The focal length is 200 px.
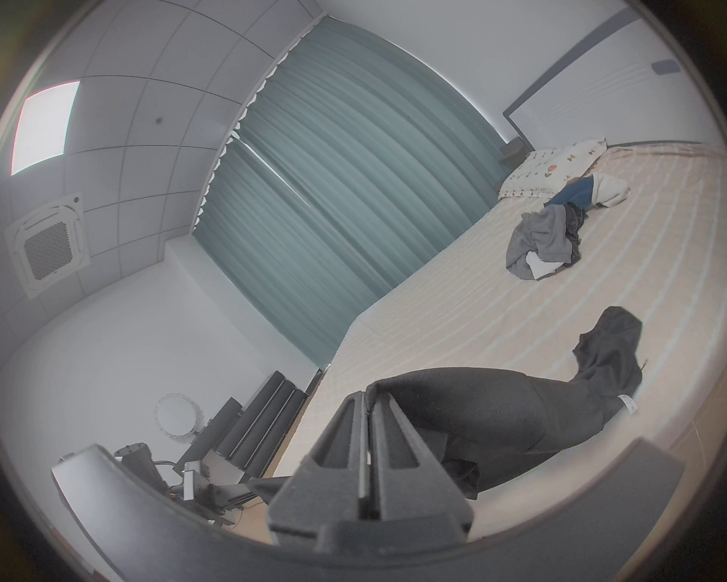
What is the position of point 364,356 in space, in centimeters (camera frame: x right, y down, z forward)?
(1.1, 33.7, 98.5)

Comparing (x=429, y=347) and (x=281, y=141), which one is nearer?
(x=429, y=347)

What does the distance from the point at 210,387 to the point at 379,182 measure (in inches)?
113.31

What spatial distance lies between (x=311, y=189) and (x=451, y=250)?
4.587 feet

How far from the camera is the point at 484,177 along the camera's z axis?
4.461 ft

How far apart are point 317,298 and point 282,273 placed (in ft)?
1.70

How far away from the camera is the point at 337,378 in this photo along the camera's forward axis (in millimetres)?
1004

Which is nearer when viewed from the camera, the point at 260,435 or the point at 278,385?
the point at 260,435

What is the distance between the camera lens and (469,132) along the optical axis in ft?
3.97

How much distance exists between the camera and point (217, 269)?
243.8 centimetres

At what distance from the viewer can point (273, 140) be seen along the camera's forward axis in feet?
5.18

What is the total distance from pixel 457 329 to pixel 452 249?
0.82 m

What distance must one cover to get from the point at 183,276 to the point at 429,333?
306.1 centimetres

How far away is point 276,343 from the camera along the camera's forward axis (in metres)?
2.53

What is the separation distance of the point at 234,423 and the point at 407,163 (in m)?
2.97

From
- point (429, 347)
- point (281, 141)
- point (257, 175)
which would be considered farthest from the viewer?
point (257, 175)

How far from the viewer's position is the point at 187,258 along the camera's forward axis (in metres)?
2.15

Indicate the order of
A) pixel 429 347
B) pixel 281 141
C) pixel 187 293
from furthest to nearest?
pixel 187 293 > pixel 281 141 > pixel 429 347

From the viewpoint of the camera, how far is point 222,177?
188.0 centimetres

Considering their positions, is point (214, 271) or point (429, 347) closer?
point (429, 347)

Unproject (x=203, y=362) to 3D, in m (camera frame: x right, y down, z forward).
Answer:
(-1.968, 0.879, 1.922)

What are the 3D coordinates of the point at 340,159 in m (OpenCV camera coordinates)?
(-0.194, -1.178, 1.552)

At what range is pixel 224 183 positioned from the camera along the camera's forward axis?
1.91 meters
